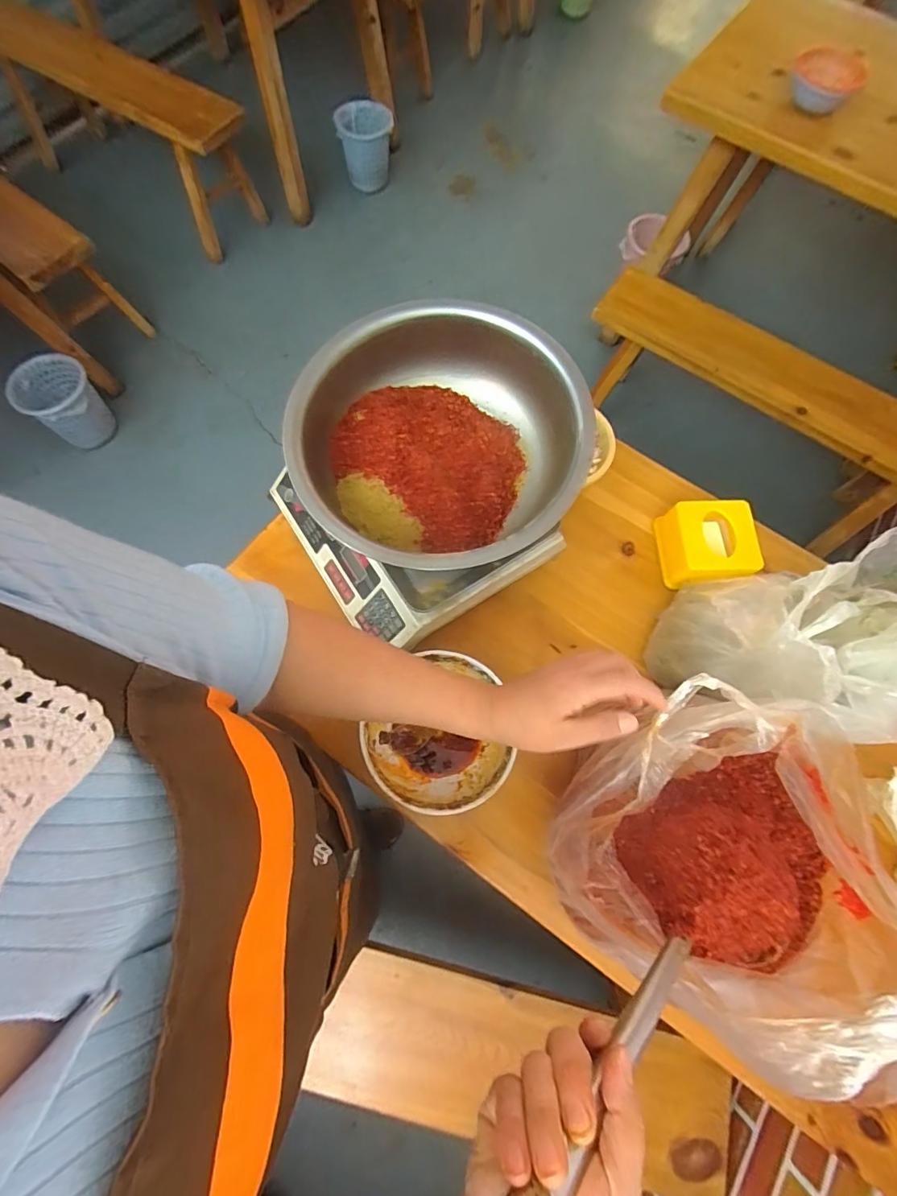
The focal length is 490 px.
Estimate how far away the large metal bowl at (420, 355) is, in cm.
62.1
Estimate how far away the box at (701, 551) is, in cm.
74.8
